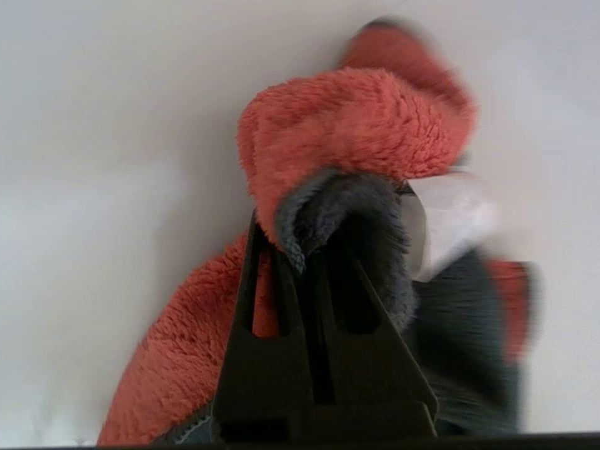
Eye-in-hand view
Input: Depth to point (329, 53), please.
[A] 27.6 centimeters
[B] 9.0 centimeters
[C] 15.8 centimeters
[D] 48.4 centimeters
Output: [C] 15.8 centimeters
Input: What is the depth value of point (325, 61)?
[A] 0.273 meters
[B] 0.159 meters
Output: [B] 0.159 meters
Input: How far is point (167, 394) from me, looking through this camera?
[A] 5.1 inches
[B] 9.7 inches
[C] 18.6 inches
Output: [A] 5.1 inches
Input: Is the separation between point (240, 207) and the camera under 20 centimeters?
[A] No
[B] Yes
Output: [B] Yes
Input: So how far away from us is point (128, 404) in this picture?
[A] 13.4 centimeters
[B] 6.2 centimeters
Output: [A] 13.4 centimeters
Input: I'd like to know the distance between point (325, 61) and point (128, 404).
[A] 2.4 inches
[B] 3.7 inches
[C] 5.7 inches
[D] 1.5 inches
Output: [C] 5.7 inches
